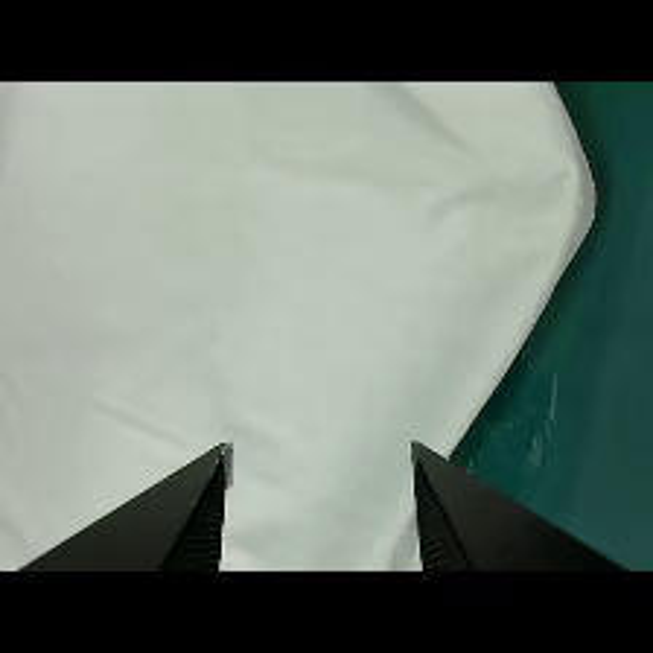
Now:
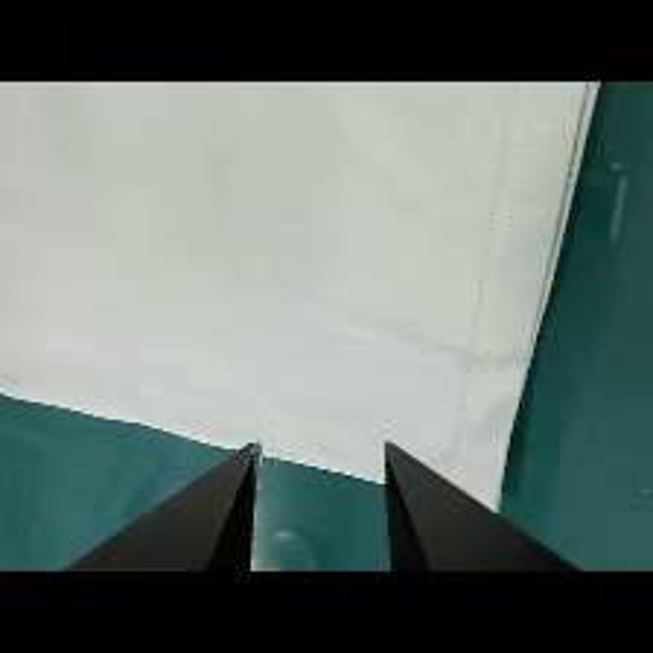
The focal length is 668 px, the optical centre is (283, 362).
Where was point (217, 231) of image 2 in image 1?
[282, 351]
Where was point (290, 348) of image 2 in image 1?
[328, 451]
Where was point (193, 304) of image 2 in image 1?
[252, 409]
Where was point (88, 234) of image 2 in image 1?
[175, 348]
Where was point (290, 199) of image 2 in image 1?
[344, 329]
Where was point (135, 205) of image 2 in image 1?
[219, 327]
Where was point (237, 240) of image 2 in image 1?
[298, 358]
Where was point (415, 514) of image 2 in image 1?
on the gripper
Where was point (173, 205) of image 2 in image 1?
[250, 328]
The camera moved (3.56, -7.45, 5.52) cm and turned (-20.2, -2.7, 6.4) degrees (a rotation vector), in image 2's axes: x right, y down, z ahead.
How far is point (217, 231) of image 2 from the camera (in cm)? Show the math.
Same point in image 1: (282, 351)
Lens distortion: small
Corrected for the turn = (282, 351) rotated by (20.2, 2.7, -6.4) degrees = (300, 102)
Shift in y = 102 - 231 = -129 px
Pixels from centre = 102 - 362 = -260 px
Depth = (focal length * move down - pixels from centre * move ahead) / shift = (668 * (-7.45) - (-260) * 5.52) / (-129) = (-4976.6 - (-1435.2)) / (-129) = -3541.4 / (-129) = 27.5 cm
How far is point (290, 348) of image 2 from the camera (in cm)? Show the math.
Same point in image 1: (328, 451)
Lens distortion: small
Corrected for the turn = (328, 451) rotated by (20.2, 2.7, -6.4) degrees = (357, 205)
Shift in y = 205 - 348 = -143 px
Pixels from centre = 205 - 362 = -157 px
Depth = (focal length * move down - pixels from centre * move ahead) / shift = (668 * (-7.45) - (-157) * 5.52) / (-143) = (-4976.6 - (-866.64)) / (-143) = -4109.96 / (-143) = 28.7 cm
